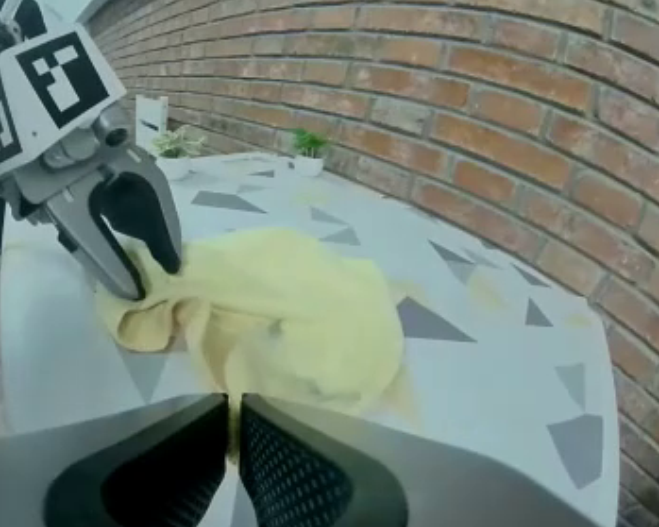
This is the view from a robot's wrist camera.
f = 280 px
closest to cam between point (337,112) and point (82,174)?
Point (82,174).

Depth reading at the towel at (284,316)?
219 mm.

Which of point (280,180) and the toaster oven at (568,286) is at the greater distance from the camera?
Not found.

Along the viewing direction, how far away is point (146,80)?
1008 mm.

